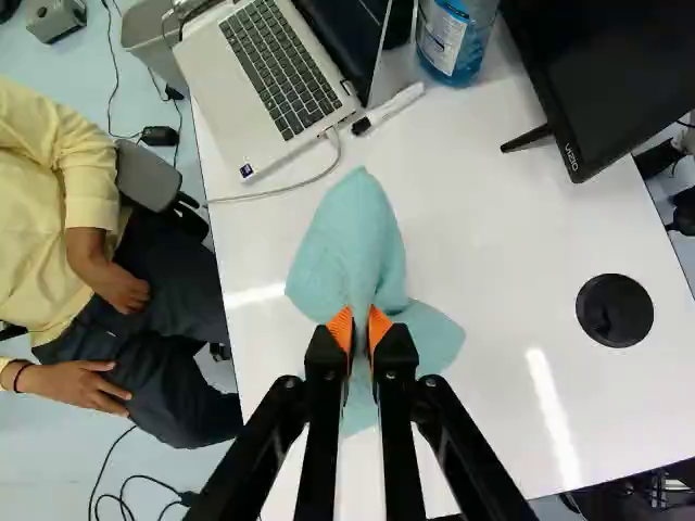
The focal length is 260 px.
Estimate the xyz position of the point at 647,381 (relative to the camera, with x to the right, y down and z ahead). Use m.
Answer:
(0.340, 0.130, 0.290)

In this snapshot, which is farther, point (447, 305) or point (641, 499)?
point (641, 499)

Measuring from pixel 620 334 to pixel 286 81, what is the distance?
0.571 metres

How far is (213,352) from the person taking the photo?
112.9cm

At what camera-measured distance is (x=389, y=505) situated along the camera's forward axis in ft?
0.256

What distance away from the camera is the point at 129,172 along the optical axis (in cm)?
51.1

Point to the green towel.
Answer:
(353, 240)

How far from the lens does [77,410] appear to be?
1.257 meters

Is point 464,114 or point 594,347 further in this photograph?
point 464,114

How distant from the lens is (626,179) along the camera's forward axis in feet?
1.062

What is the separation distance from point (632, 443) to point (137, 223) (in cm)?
93.4

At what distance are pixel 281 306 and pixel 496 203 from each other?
32.3 centimetres

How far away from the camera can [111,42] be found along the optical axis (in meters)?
1.562

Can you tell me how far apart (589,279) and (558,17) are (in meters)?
0.288

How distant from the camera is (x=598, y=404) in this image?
29.5cm

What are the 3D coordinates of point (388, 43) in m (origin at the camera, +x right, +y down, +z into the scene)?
(0.047, -0.342, 0.385)

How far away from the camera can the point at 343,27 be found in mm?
343

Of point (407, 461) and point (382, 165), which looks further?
point (382, 165)
